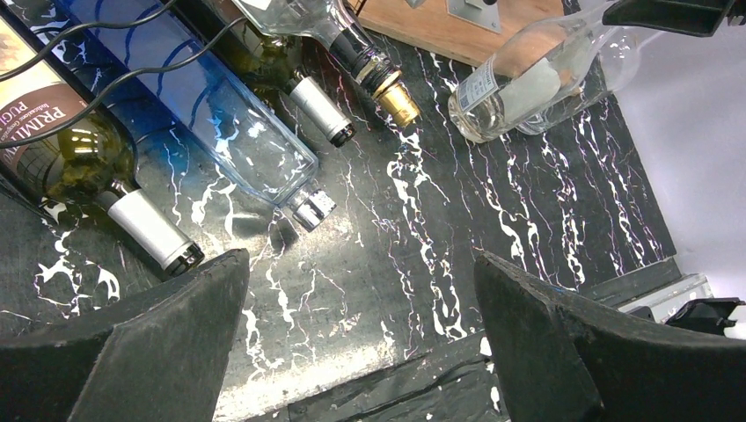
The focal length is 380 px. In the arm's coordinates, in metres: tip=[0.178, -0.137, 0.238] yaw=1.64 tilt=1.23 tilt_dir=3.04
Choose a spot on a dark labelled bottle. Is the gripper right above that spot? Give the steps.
Dark labelled bottle: at (262, 57)
Where the gripper would land: (255, 304)
Error right in the picture ~ -0.025 m
Error up in the picture ~ 0.213 m
Picture right, in the arm's axes = (cos(yaw), sin(yaw)) = (cos(1.64), sin(1.64)) = (-0.069, 0.998)
Picture up, in the arm's axes = (-sin(yaw), cos(yaw)) = (-0.998, -0.069)
Move = error right * picture right + error up * picture up = -0.025 * (-0.069, 0.998) + 0.213 * (-0.998, -0.069) = (-0.211, -0.040) m
Target = tip + move = (0.178, -0.137) + (-0.211, -0.040) = (-0.033, -0.177) m
Distance to move = sqrt((-0.211)**2 + (-0.040)**2) = 0.215 m
Lined up (within 0.02 m)? 0.215 >= 0.02, so no
